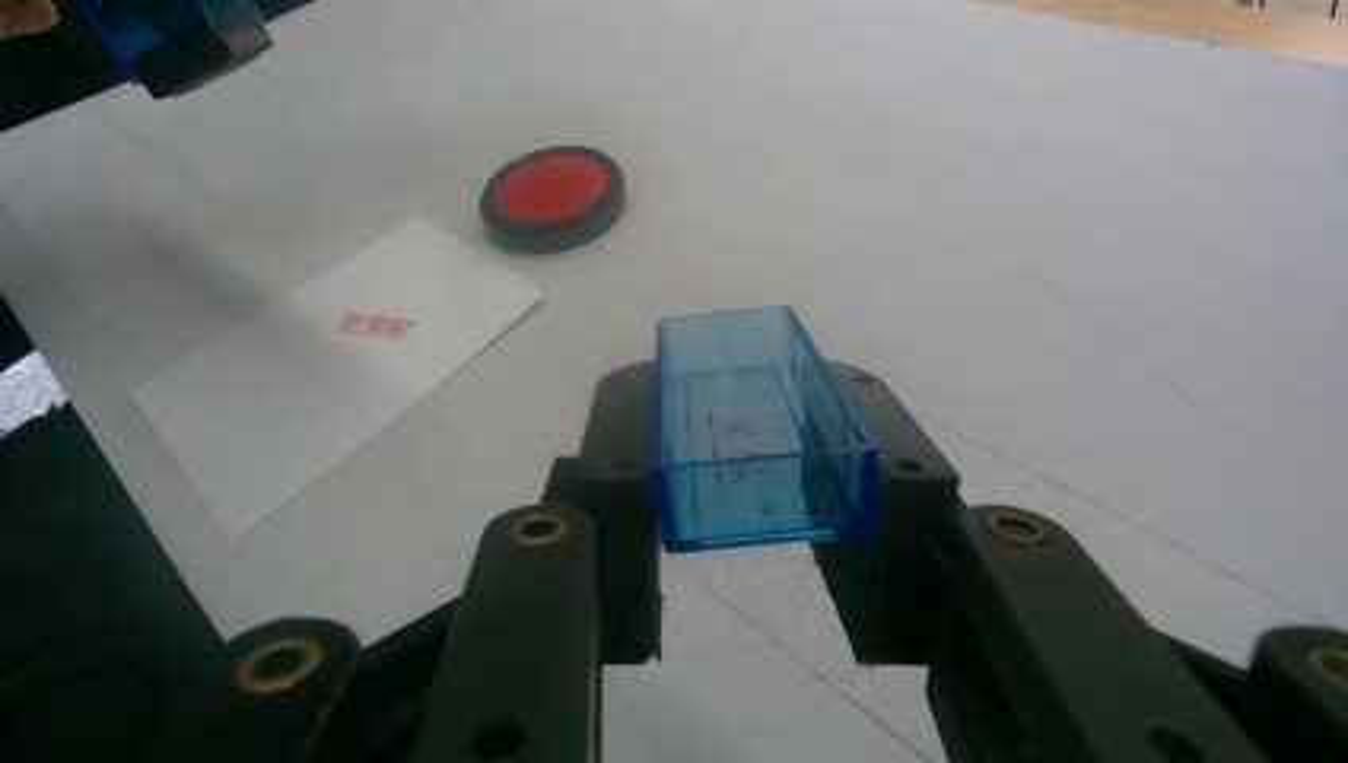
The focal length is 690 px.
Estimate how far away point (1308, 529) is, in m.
0.192
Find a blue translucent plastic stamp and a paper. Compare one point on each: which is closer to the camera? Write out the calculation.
Blue translucent plastic stamp: at (764, 491), depth ≈ 7.8 cm
Paper: at (294, 389), depth ≈ 28.0 cm
Depths: 7.8 < 28.0
Closer: blue translucent plastic stamp
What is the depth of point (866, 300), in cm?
27.0
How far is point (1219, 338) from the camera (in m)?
0.237
